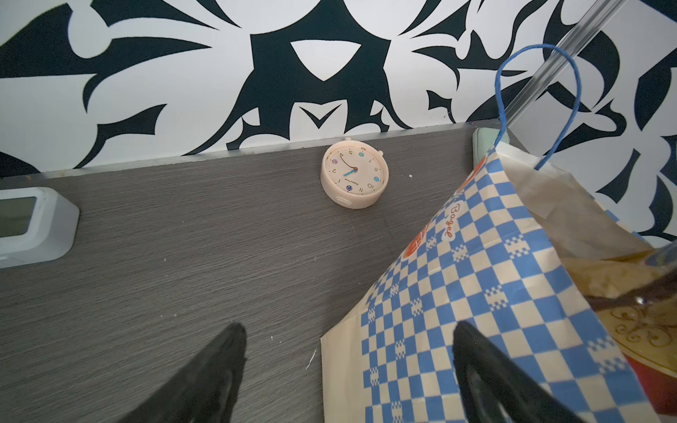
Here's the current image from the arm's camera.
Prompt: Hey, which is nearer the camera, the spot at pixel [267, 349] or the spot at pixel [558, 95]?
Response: The spot at pixel [267, 349].

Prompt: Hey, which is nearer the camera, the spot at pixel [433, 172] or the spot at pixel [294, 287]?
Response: The spot at pixel [294, 287].

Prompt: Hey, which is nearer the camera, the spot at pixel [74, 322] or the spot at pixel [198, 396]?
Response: The spot at pixel [198, 396].

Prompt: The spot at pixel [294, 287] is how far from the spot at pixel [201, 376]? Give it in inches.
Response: Approx. 10.9 inches.

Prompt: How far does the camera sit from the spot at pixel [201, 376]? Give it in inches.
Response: Approx. 2.8 inches.

